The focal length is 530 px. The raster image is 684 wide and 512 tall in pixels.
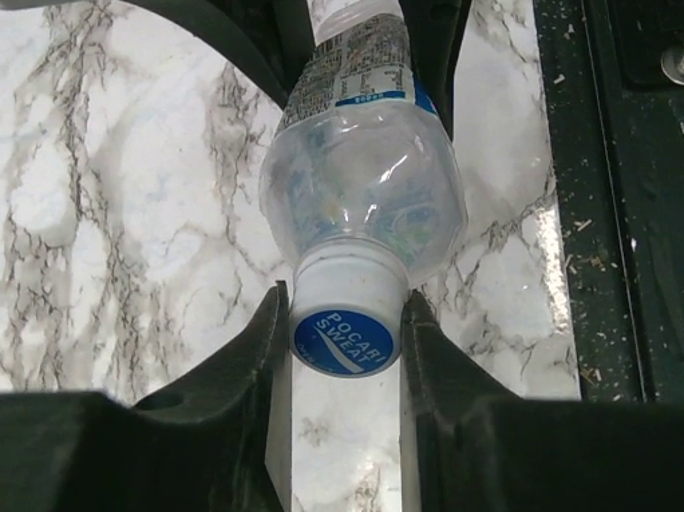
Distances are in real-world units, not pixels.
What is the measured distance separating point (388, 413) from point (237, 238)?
13.8 centimetres

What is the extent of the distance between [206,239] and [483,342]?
0.18m

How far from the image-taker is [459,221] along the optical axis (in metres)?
0.16

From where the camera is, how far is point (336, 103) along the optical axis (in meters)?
0.16

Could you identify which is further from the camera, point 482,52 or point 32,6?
point 482,52

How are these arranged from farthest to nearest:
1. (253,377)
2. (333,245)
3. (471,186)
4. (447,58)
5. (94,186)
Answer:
(94,186)
(471,186)
(447,58)
(333,245)
(253,377)

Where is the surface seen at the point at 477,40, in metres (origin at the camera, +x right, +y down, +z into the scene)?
(0.089, -0.142, 0.334)

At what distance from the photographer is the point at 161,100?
1.204ft

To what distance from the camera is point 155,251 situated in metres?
0.34

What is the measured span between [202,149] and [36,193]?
0.12 m

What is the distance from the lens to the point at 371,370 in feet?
0.45

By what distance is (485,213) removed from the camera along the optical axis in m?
0.30

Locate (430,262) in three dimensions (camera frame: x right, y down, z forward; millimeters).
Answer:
(27, 2, 159)

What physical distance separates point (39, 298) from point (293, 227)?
0.26 m

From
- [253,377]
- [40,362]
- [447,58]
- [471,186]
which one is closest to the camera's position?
[253,377]

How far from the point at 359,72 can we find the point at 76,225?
260 mm

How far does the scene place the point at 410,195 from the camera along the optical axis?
5.75 inches

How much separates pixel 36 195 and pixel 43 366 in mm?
116

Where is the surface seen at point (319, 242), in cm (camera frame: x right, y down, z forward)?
(-0.6, -0.4, 14.2)

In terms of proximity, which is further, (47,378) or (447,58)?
(47,378)

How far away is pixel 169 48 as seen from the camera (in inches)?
14.88

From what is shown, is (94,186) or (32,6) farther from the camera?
(94,186)

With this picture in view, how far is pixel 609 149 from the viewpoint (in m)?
0.30
